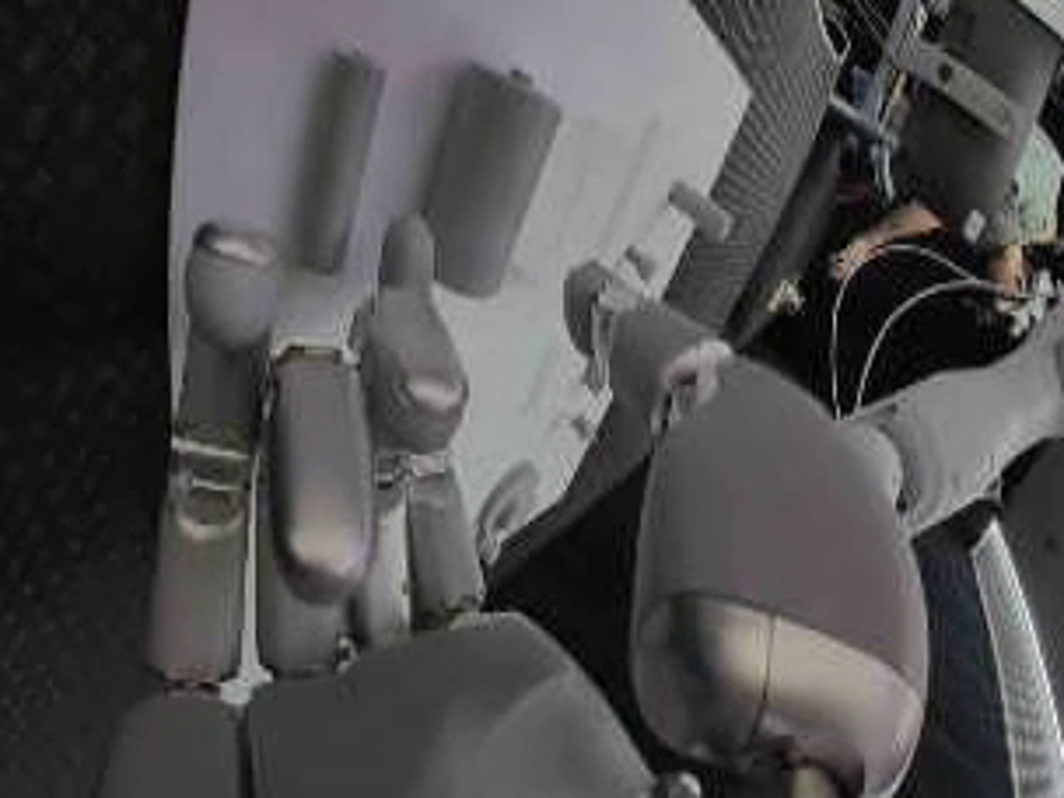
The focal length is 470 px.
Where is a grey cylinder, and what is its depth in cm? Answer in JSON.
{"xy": [498, 138], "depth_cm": 13.8}
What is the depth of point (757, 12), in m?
0.281
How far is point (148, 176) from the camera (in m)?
0.100
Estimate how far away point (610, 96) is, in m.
0.207
